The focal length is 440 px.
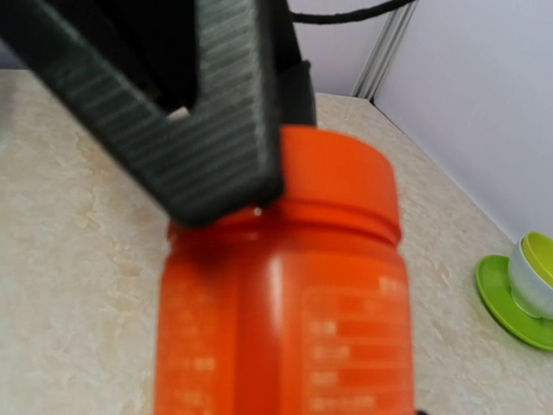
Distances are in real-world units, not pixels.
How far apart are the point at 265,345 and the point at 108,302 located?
0.305 meters

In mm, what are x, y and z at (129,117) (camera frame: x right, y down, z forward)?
(-20, -13, 60)

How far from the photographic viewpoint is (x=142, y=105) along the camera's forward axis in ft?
0.197

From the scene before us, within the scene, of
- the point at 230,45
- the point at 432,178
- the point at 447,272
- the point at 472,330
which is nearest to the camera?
the point at 230,45

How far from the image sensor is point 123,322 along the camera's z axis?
0.325m

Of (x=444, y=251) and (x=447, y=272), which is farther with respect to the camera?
(x=444, y=251)

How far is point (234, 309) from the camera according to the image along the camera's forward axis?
66mm

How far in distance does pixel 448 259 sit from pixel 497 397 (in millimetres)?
195

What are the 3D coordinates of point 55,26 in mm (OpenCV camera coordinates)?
(-34, -29, 63)

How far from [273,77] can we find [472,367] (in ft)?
1.423

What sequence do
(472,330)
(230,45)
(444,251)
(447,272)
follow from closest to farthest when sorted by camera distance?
(230,45)
(472,330)
(447,272)
(444,251)

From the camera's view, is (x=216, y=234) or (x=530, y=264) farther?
(x=530, y=264)

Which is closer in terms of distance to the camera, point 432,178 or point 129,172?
point 129,172

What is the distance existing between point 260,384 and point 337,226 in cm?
2.8

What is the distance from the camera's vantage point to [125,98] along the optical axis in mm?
61

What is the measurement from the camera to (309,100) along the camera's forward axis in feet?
0.490

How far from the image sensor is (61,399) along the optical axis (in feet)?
0.859

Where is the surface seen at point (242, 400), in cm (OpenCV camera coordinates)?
(-0.4, 2.8, 6.1)

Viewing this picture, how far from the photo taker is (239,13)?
6.1cm

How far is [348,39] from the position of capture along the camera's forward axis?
0.849 meters

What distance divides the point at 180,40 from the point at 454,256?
505 millimetres

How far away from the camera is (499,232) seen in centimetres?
64.5
